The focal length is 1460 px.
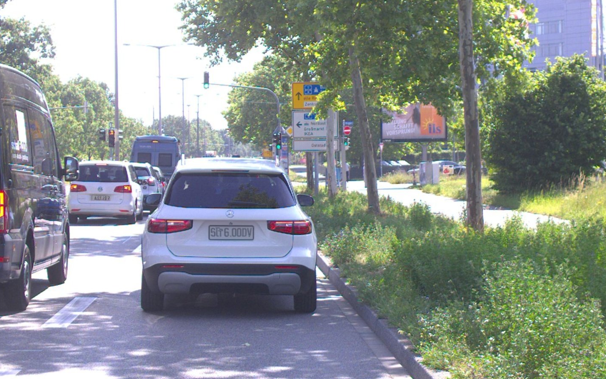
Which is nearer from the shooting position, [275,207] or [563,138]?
[275,207]

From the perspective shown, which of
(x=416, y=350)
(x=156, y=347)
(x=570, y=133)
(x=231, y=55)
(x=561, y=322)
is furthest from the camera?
(x=231, y=55)

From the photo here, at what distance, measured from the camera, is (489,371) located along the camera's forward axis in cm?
936

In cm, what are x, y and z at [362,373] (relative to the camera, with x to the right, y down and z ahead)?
(45, 138, 1096)

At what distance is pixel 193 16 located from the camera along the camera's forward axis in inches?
2499

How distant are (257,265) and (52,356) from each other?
3222 millimetres

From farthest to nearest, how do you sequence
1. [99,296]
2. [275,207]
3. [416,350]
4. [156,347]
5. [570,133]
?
1. [570,133]
2. [99,296]
3. [275,207]
4. [156,347]
5. [416,350]

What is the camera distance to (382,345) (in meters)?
12.7

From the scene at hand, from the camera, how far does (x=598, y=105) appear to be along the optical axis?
2035 inches

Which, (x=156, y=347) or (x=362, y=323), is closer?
(x=156, y=347)

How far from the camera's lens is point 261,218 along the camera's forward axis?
14.4 metres

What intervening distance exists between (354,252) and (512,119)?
3312 cm

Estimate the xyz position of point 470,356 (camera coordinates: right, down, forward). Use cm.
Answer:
(117, 116, 1024)

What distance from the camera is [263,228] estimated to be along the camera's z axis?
47.5 feet

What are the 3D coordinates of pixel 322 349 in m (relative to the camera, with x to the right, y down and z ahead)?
(0.17, 1.34, 12.37)

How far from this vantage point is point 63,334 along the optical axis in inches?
522

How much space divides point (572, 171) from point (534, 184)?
4.81ft

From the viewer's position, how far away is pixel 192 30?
6399cm

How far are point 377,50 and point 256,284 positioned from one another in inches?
808

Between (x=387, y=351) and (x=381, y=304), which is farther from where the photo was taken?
(x=381, y=304)

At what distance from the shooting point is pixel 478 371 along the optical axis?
9571mm

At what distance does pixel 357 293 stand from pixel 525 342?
8.33 meters

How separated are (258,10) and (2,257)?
37570 mm
